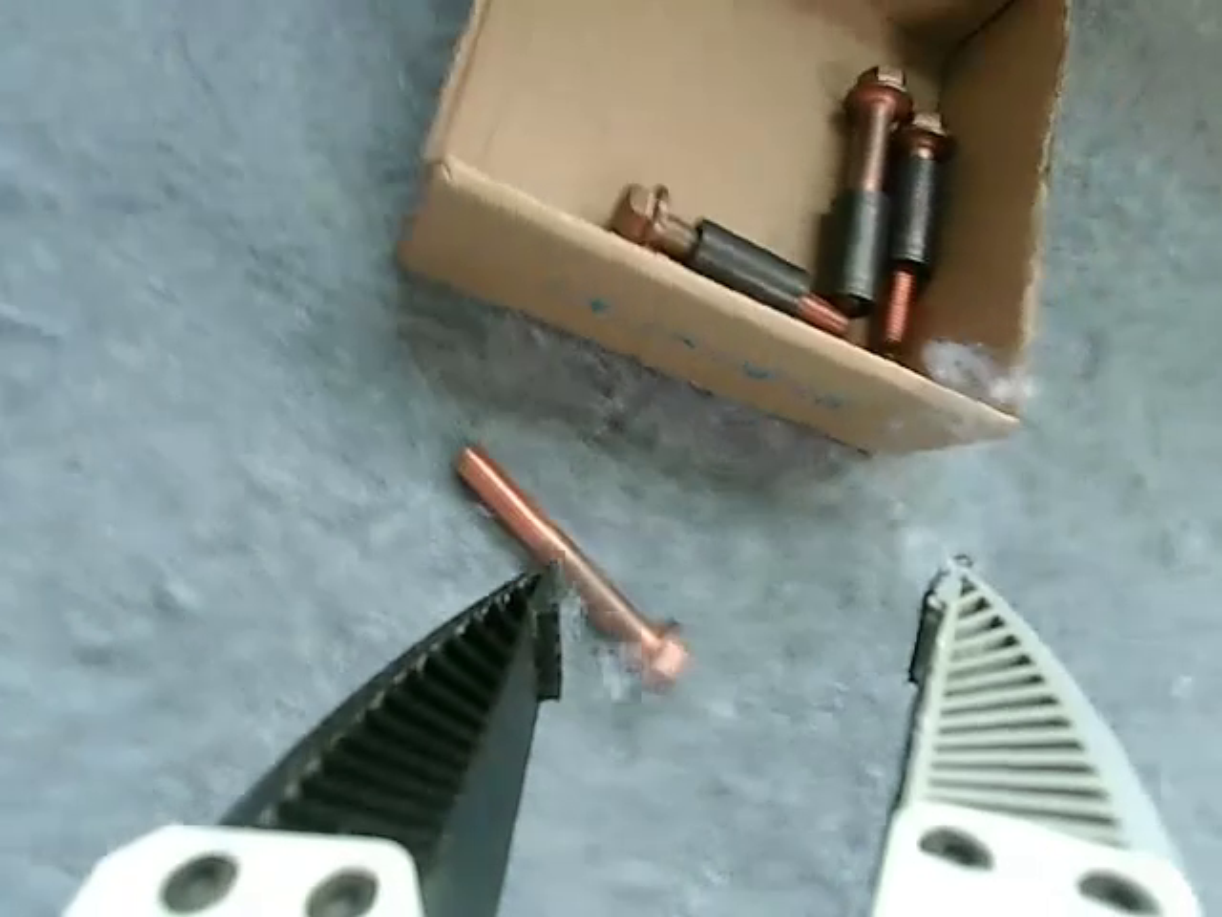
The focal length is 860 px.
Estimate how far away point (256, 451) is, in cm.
20.0
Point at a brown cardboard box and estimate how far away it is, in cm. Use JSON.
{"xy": [631, 308], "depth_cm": 20.0}
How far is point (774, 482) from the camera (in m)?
0.246
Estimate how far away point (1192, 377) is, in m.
0.314
